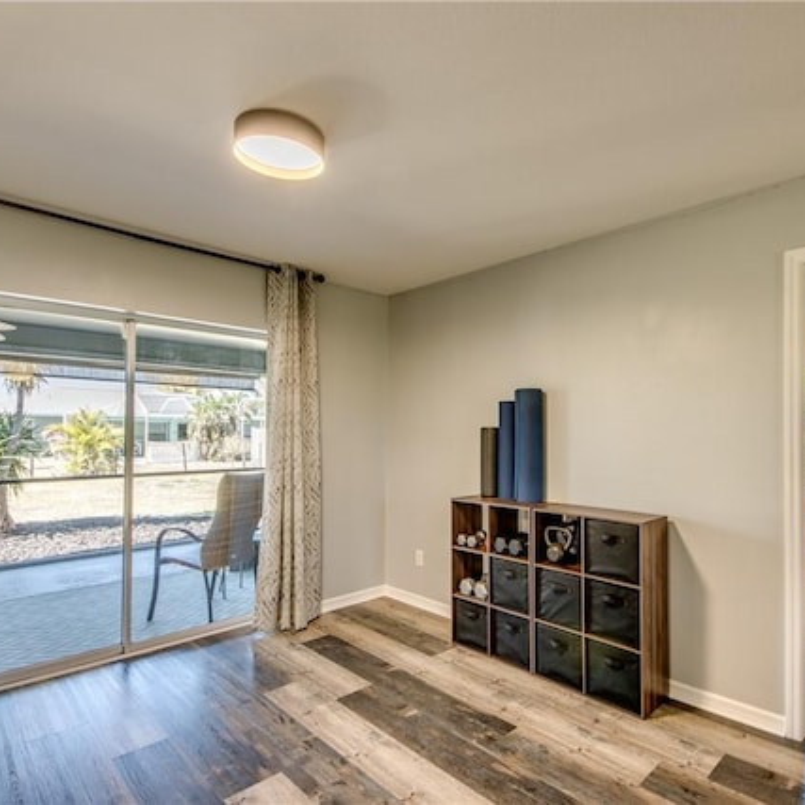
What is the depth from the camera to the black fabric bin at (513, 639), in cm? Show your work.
Edges: (493, 611), (528, 668)
Real span parallel to the image plane ≈ 38.9 cm
Apparent span = √((528 − 493)² + (668 − 611)²) = 67 px
Focal length ≈ 550 px
Depth = focal length × real span / apparent span = 550 × 38.9 / 67 = 319.3 cm
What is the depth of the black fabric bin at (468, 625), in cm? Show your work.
Edges: (470, 602), (470, 647)
Real span parallel to the image plane ≈ 28.0 cm
Apparent span = 647 − 602 = 45 px
Depth = focal length × real span / apparent span = 550 × 28.0 / 45 = 342.2 cm
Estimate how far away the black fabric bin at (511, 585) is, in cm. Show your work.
Edges: (509, 560), (509, 609)
Real span parallel to the image plane ≈ 28.9 cm
Apparent span = 609 − 560 = 49 px
Depth = focal length × real span / apparent span = 550 × 28.9 / 49 = 324.4 cm
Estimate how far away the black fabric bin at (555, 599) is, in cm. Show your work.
Edges: (558, 571), (558, 625)
Real span parallel to the image plane ≈ 28.6 cm
Apparent span = 625 − 571 = 54 px
Depth = focal length × real span / apparent span = 550 × 28.6 / 54 = 291.3 cm
